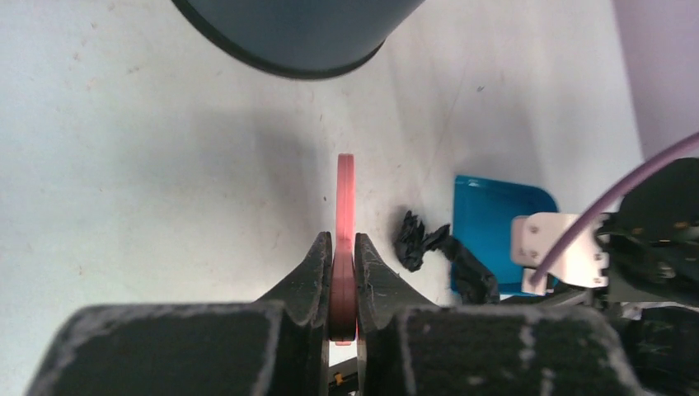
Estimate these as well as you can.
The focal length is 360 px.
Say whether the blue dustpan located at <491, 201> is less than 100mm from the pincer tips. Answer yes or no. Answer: no
